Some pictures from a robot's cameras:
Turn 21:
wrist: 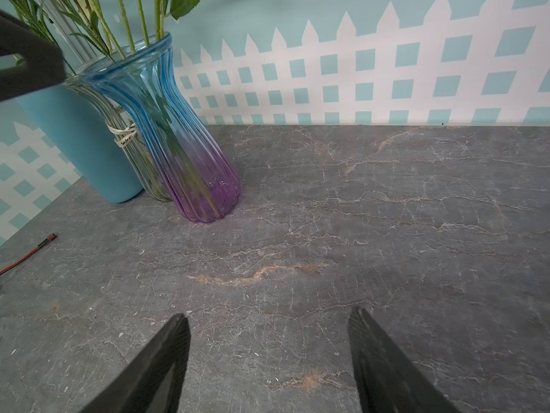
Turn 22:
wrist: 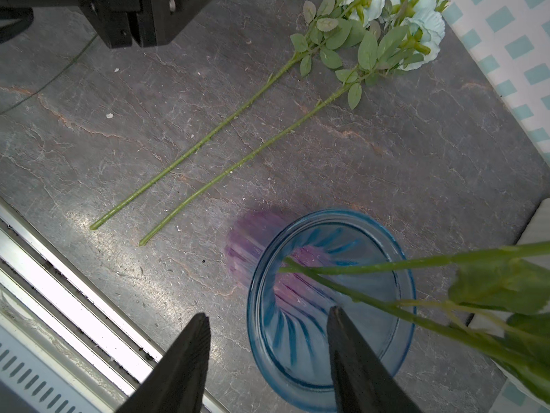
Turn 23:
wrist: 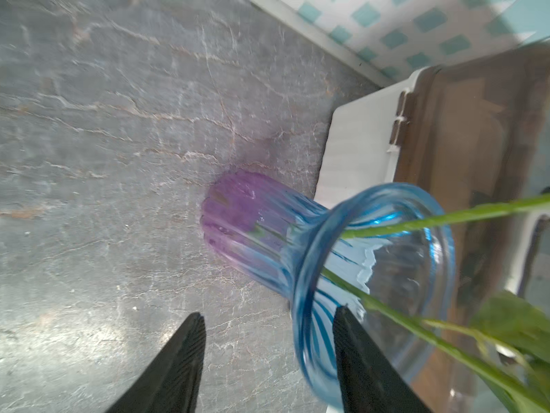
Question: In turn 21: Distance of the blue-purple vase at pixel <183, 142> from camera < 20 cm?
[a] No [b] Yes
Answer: a

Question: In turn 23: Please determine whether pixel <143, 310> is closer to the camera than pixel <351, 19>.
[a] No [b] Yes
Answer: b

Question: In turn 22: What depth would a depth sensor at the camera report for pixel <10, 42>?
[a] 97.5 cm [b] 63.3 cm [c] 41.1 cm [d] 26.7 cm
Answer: d

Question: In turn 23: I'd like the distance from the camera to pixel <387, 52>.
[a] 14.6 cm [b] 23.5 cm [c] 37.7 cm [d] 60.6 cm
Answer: c

